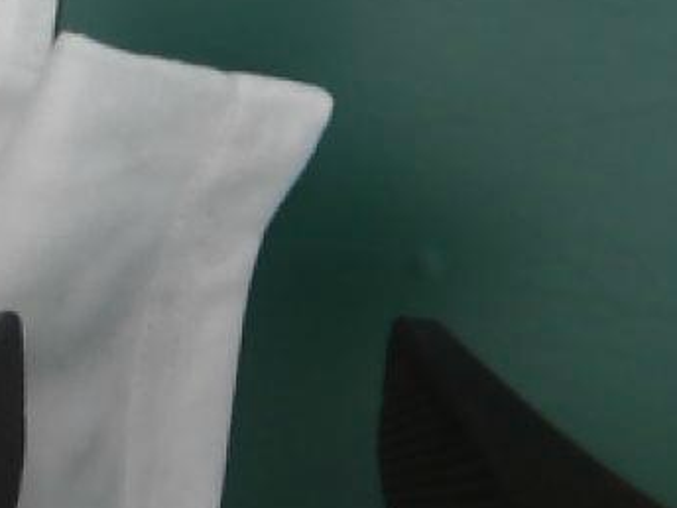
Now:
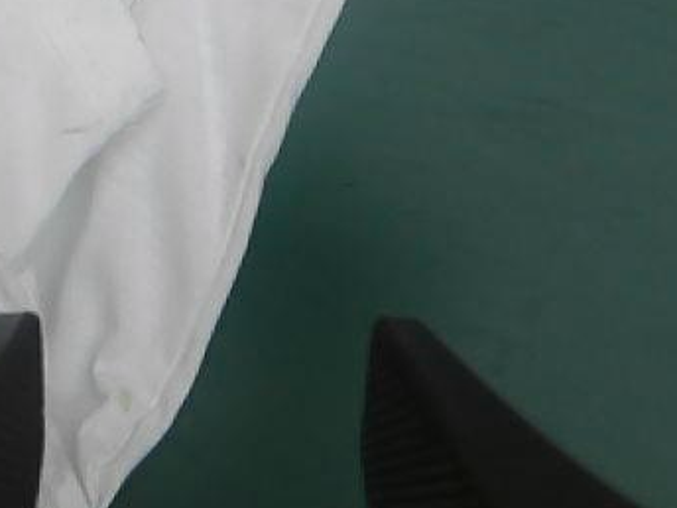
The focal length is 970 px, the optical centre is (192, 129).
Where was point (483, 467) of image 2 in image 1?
on the gripper
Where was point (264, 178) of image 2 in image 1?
out of view
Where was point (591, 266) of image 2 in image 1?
out of view
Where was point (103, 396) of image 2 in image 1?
out of view
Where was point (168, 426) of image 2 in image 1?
out of view
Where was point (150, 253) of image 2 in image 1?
out of view
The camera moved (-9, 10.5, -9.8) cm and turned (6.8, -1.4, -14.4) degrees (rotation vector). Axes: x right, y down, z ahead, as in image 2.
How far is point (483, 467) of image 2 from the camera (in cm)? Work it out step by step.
Same point in image 1: it moves with the camera, so can't triangulate
Estimated depth ≈ 8.5 cm
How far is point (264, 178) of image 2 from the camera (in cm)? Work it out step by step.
Same point in image 1: out of view, so can't triangulate
Estimated depth ≈ 26.4 cm
